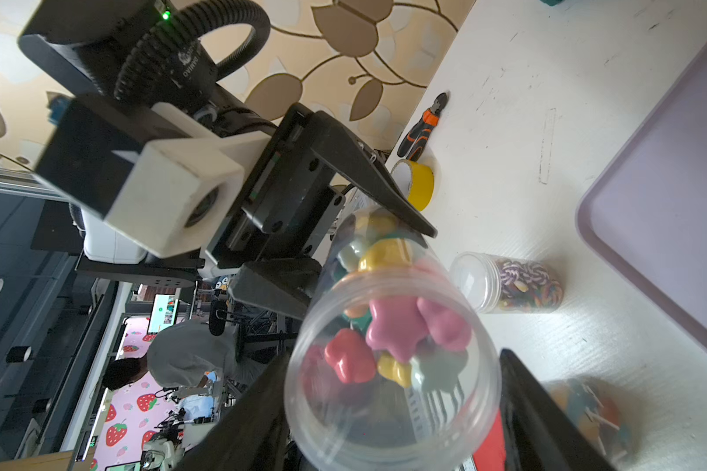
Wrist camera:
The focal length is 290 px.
Q: If the hand sits mid-frame, which side of it, right or left, has more room to spare because of the lilac tray at column 687, row 216?
A: left
Q: If a hook dragged the lilac tray at column 687, row 216 horizontally until it reached the nearer side edge of the picture, would it move left or right?
A: right
Q: If the lid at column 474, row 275 were reflected across the gripper in the camera view, which side of the gripper would it end up on, left or right?
A: left
